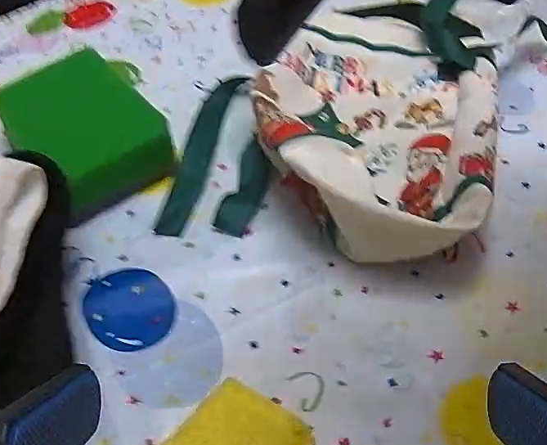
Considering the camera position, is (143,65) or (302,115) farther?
(143,65)

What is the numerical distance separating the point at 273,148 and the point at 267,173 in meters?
0.047

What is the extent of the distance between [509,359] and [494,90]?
0.143m

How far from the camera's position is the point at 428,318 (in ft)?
0.765

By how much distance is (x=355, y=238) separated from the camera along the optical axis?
238mm

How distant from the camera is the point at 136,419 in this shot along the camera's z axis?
0.703ft

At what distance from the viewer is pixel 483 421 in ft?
0.661

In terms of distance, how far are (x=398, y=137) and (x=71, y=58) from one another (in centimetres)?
19.1

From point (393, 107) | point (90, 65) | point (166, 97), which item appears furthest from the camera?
point (166, 97)

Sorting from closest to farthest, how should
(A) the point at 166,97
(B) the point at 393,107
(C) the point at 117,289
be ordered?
(C) the point at 117,289 → (B) the point at 393,107 → (A) the point at 166,97

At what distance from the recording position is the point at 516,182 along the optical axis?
0.279 m

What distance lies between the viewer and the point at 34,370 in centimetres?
20.3

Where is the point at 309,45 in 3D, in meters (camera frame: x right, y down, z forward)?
(0.019, -0.096, 0.323)

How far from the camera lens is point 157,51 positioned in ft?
1.270

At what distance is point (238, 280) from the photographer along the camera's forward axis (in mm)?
255

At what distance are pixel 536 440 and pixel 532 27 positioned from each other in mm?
353

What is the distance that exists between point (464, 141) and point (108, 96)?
0.178 metres

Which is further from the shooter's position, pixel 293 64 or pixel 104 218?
pixel 293 64

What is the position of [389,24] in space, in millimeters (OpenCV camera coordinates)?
(68, -117, 343)

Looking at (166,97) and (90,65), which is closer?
(90,65)

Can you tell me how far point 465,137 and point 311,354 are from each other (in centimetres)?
11.4

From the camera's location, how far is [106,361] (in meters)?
0.232

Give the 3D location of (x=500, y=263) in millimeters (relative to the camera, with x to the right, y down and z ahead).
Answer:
(97, 18, 248)
